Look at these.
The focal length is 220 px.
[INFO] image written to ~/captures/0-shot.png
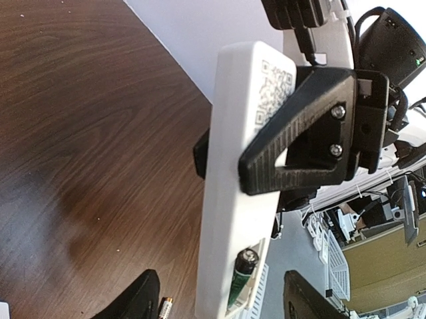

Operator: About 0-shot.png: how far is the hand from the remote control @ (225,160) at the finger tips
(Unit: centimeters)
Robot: approximately 5.6 centimeters
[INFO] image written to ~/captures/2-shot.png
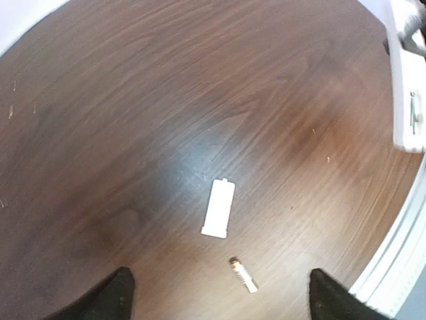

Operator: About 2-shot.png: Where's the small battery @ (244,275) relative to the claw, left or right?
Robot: right
